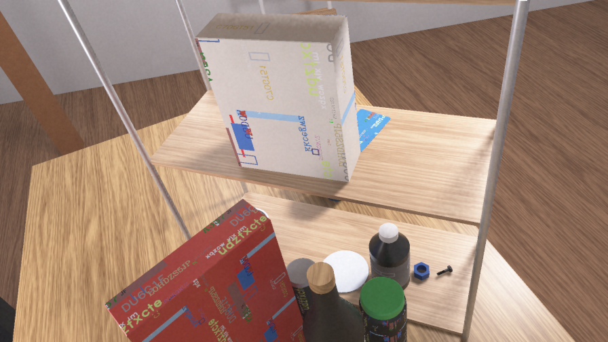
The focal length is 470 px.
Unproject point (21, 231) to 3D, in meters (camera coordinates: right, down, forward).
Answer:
(-1.466, 0.315, 2.448)

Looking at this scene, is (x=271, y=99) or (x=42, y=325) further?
(x=42, y=325)

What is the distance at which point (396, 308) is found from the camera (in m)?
0.65

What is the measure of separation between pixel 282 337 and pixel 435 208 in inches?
12.00

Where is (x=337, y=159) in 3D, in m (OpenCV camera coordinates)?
(0.043, -0.014, 0.607)

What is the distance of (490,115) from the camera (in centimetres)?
251.8

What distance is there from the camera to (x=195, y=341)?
55.6 centimetres

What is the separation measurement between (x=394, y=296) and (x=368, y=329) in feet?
0.23

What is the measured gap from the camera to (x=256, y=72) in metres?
0.55

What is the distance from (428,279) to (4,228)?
245.4cm

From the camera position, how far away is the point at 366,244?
0.89m

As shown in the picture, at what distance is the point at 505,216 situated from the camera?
6.702 feet

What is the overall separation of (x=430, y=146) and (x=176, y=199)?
628 millimetres

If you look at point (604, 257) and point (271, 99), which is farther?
point (604, 257)

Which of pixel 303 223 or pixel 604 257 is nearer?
pixel 303 223

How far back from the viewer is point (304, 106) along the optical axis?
22.10 inches

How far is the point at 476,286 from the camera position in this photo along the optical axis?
2.074ft
